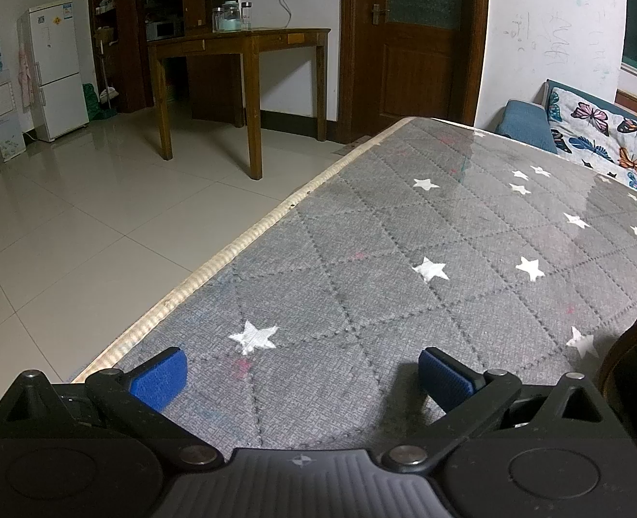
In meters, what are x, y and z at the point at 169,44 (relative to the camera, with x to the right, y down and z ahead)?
(-0.810, -1.194, 1.608)

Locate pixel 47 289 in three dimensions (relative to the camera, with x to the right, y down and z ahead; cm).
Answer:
(-106.7, 11.5, 111.7)

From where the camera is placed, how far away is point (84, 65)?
2.822 meters

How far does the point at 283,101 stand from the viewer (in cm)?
234.5

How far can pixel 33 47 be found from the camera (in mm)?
2008

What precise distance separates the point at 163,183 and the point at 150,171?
0.243m

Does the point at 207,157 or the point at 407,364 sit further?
the point at 207,157

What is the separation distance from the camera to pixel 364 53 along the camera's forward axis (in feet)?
6.528

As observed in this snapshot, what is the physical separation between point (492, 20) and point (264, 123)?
174.2 centimetres

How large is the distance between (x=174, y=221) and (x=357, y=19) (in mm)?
1590

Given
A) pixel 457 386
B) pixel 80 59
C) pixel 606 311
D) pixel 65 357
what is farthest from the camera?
pixel 80 59

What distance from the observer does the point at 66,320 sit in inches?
39.32

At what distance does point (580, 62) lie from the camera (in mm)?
1271

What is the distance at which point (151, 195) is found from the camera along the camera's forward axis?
66.77 inches

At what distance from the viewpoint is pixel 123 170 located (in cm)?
198.2

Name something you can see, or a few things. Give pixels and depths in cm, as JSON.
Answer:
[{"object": "tiled floor", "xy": [36, 233], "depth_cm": 141.5}]

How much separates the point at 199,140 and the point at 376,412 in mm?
2549

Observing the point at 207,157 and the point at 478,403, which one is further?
the point at 207,157
